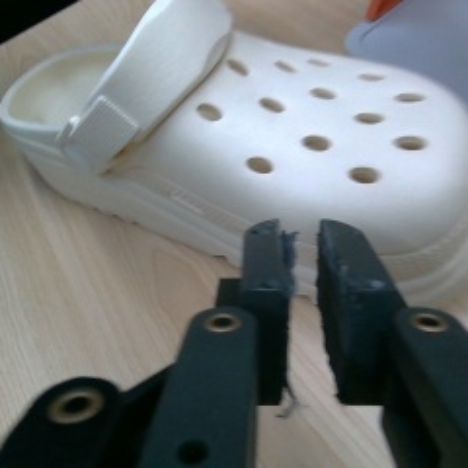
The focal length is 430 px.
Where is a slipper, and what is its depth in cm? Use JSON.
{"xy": [207, 131], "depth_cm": 15.8}
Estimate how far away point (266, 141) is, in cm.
14.6
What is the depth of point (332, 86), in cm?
16.6
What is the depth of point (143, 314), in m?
0.202
